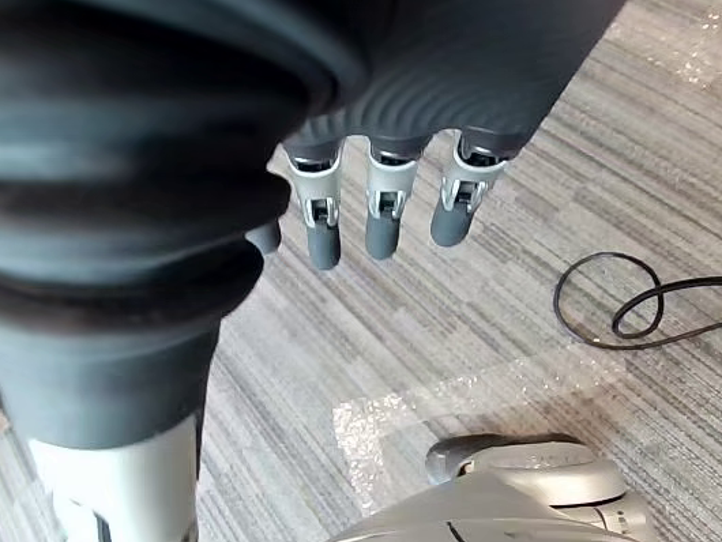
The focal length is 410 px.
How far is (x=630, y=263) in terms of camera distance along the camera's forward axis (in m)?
0.546

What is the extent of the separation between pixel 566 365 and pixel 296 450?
15.63 inches

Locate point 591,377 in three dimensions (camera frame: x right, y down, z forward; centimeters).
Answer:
(28.6, 13.4, 53.1)

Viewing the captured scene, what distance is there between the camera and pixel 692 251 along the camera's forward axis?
0.533 m

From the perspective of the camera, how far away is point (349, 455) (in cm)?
59.1

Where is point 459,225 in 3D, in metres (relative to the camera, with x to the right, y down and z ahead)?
(0.041, -0.019, 0.177)

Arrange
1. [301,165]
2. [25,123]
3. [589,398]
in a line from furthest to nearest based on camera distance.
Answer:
[589,398] > [301,165] > [25,123]

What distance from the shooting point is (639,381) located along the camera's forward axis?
516 mm

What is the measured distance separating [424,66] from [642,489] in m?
0.593

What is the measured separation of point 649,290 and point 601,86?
0.290 m

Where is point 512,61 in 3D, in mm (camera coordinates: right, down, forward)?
(27, -38, 78)

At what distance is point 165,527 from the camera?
0.291ft

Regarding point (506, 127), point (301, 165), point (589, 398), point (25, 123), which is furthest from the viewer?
point (589, 398)

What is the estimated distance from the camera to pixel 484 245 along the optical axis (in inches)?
23.82

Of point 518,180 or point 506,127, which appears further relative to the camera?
point 518,180

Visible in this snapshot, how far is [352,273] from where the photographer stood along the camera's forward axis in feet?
2.155

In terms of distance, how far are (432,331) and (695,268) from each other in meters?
0.322

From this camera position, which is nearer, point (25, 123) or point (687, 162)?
point (25, 123)

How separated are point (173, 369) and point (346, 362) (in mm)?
579

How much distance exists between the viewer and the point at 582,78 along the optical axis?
0.613 m

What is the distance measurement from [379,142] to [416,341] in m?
0.499

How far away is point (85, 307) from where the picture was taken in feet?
0.163

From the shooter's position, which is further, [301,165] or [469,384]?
[469,384]
